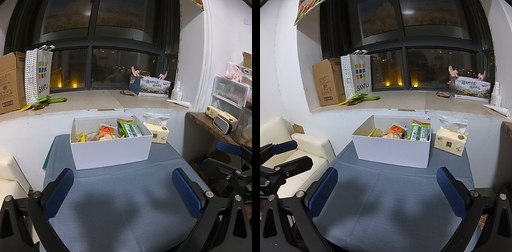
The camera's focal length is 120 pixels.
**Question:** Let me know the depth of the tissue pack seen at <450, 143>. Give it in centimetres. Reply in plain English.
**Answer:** The camera is separated from the tissue pack seen at <450, 143> by 43.0 cm.

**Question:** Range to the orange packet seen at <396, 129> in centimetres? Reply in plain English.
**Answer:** Looking through the camera, the orange packet seen at <396, 129> is about 50.8 cm away.

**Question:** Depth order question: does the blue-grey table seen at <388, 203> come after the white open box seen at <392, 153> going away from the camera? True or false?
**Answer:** False

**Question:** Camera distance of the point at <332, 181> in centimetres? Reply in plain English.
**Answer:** In this image, the depth of the point at <332, 181> is roughly 8.9 cm.

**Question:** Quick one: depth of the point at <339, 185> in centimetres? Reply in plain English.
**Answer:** The distance between the lens and the point at <339, 185> is 36.4 cm.

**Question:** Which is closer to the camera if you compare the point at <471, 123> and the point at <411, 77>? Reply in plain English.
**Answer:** In the comparison between the point at <471, 123> and the point at <411, 77>, the closer to the camera is the point at <471, 123>.

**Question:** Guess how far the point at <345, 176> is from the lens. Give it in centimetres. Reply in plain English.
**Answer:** The range from the camera to the point at <345, 176> is 40.3 cm.

